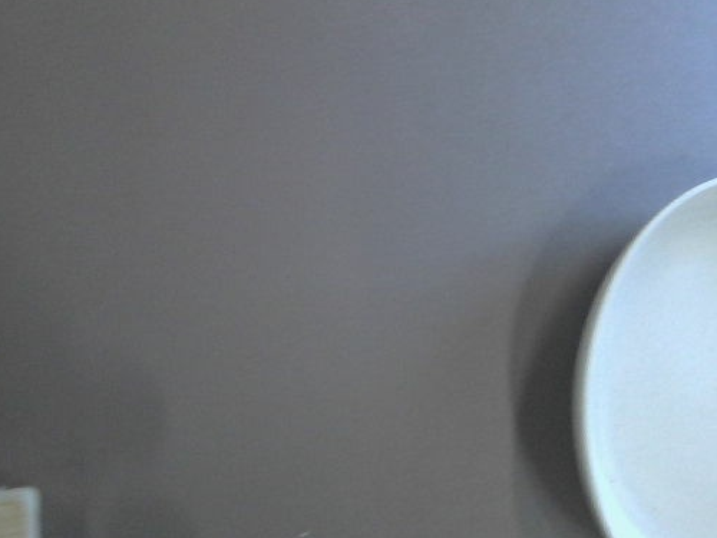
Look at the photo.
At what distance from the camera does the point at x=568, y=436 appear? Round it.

29 centimeters.

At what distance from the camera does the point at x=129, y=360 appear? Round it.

23 centimeters.

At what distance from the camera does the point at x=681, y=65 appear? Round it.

32 centimeters.

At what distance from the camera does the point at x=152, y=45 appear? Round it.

24 centimeters.

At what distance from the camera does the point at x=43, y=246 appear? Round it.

22 centimeters.

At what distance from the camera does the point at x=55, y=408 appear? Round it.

22 centimeters.

